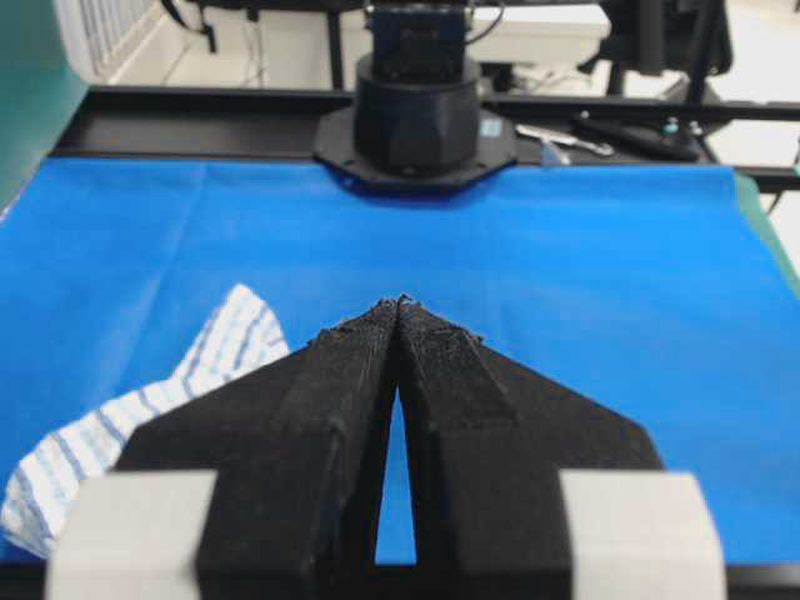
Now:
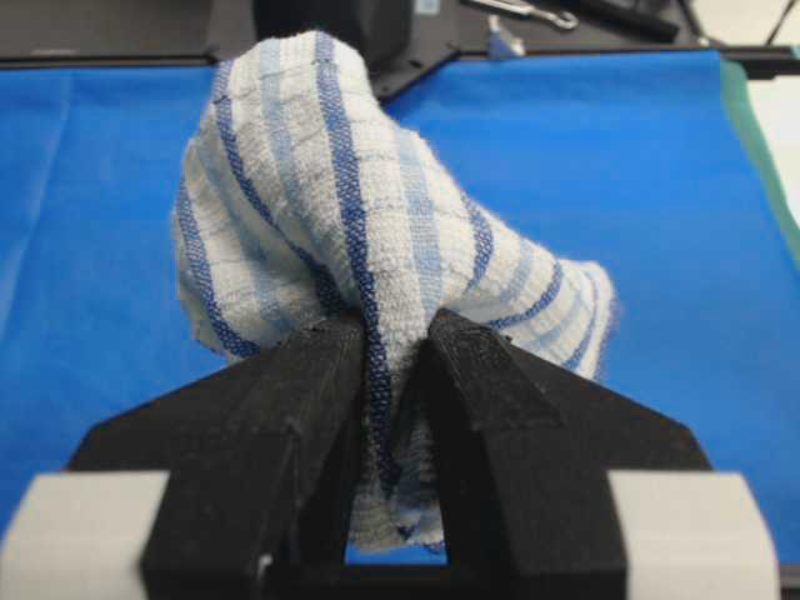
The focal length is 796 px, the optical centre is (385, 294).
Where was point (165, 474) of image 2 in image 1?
on the gripper
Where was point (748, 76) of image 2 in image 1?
[759, 189]
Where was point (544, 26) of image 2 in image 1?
[586, 153]
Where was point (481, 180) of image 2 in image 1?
[534, 246]
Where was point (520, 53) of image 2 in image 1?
[567, 162]
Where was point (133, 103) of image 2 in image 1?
[253, 186]
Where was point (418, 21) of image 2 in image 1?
[483, 140]
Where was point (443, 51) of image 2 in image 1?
[502, 159]
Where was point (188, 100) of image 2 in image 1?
[296, 187]
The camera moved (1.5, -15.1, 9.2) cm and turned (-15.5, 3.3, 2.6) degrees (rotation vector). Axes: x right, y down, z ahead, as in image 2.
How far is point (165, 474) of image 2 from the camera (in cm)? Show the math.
Same point in image 1: it moves with the camera, so can't triangulate
Depth ≈ 8.3 cm
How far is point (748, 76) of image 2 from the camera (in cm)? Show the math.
Same point in image 1: (759, 189)
Lens distortion: small
Corrected for the turn = (759, 189) rotated by (15.5, -3.3, -2.6) degrees = (721, -56)
Shift in y = -56 - 76 = -132 px
Pixels from centre = -56 - 294 = -350 px
Depth = (focal length × move down - pixels from centre × move ahead) / shift = (796 × (-15.1) - (-350) × 9.2) / (-132) = (-12019.6 - (-3220)) / (-132) = -8799.6 / (-132) = 66.7 cm
